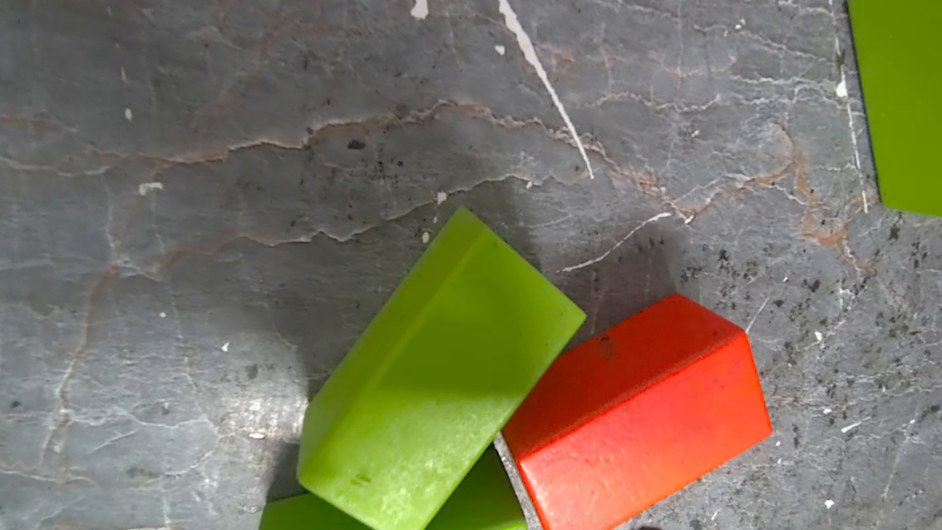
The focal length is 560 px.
1. How long does the red block located at (648, 406) measure from end to end?
Roughly 59 mm
2. Depth reading at the red block located at (648, 406)?
Roughly 126 mm
